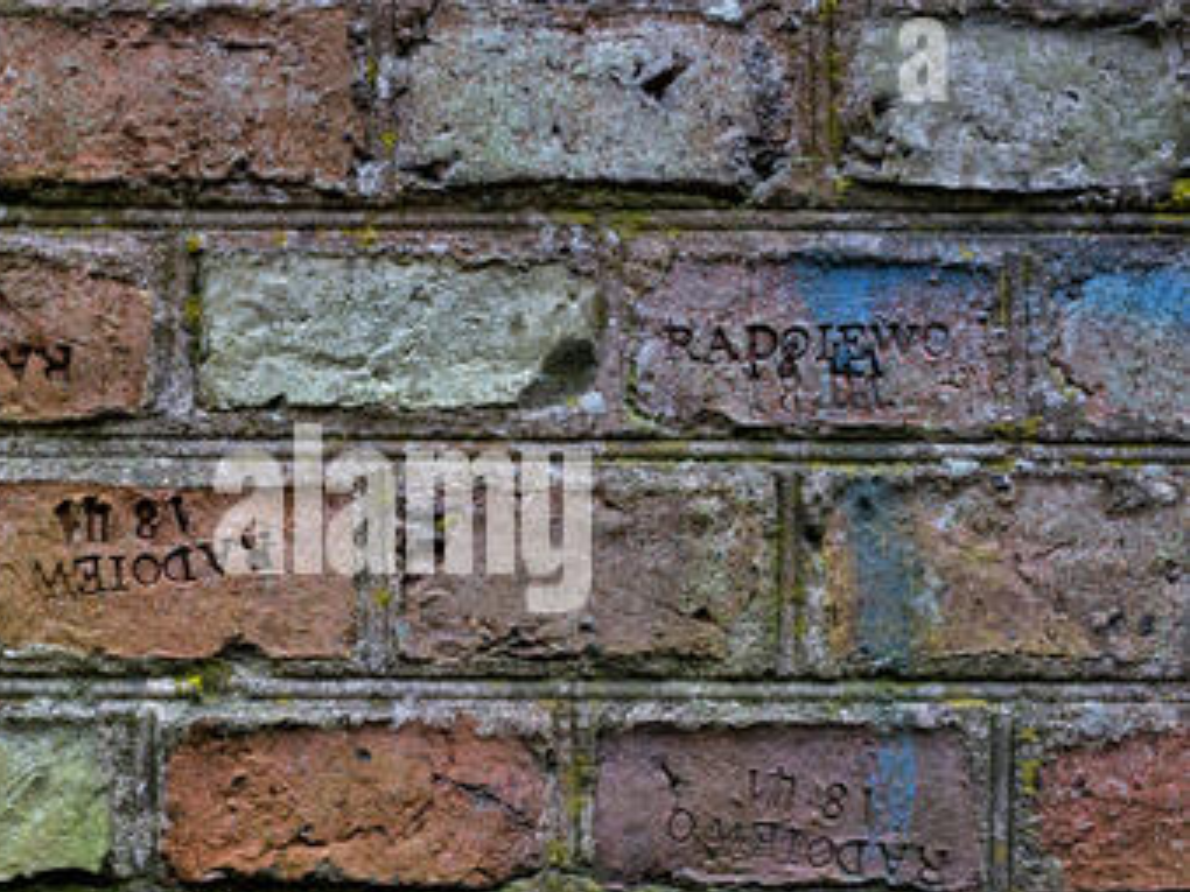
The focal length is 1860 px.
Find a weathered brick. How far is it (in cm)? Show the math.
Pixel: (390, 334)
Edges: (204, 334), (600, 327)
Apparent size = √((600 − 204)² + (334 − 327)²) = 396 px
Actual size ≈ 13.5 cm
Distance = focal length × actual size / apparent size = 1860 × 13.5 / 396 = 63.4 cm
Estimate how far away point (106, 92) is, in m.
0.633
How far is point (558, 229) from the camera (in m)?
0.639
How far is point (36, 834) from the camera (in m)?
0.641
